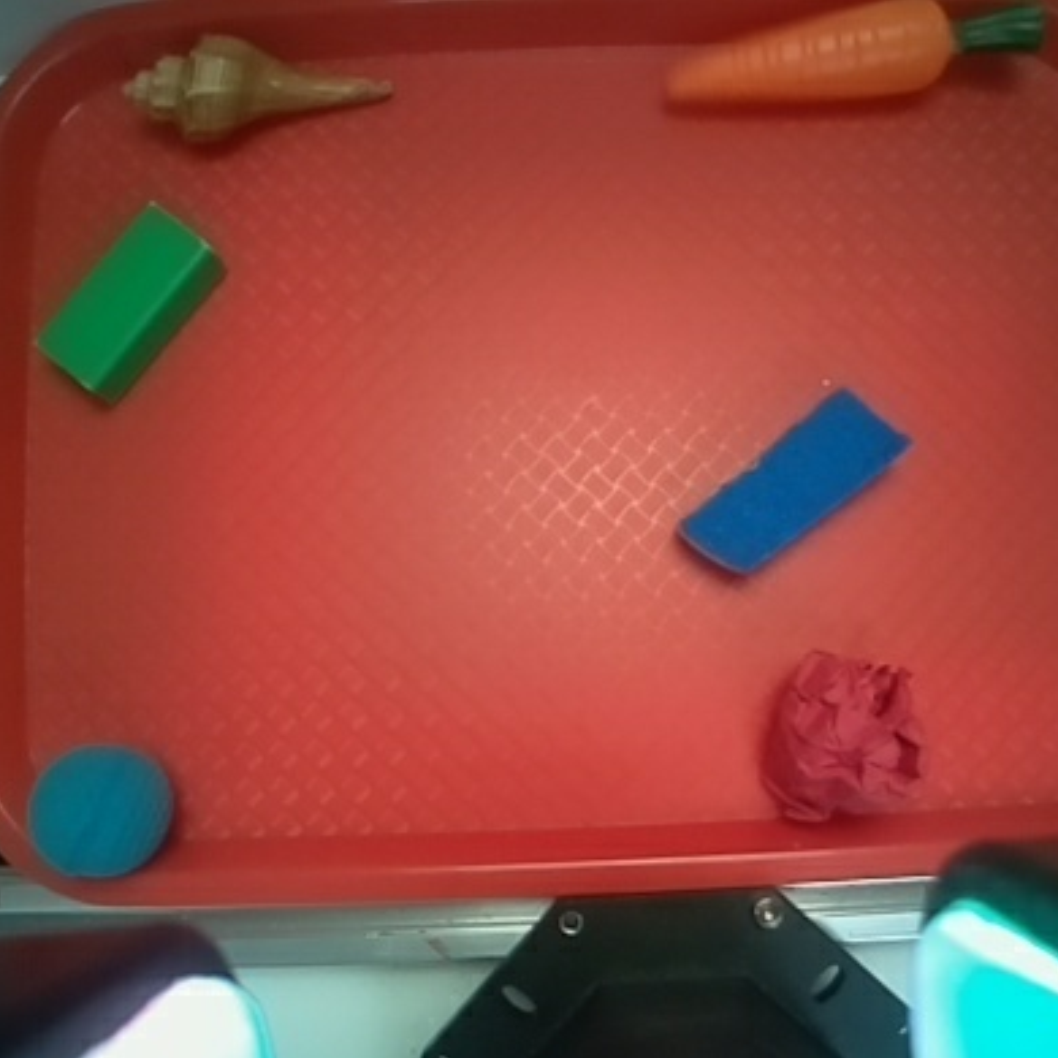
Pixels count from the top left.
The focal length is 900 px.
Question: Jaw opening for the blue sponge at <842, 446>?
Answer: 1.1 inches

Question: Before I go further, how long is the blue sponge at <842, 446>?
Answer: 2.8 inches

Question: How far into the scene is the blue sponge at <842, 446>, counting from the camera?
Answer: 11.1 inches

